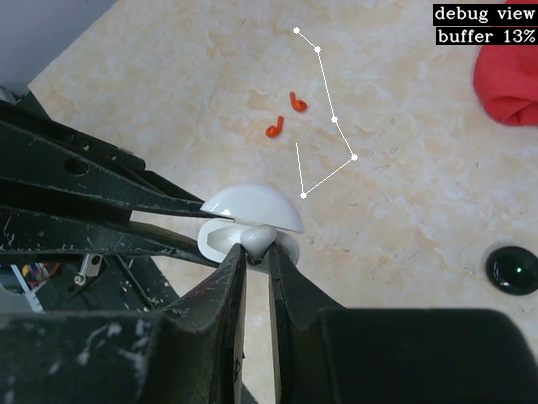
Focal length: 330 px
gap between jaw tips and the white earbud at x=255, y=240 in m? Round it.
0.01
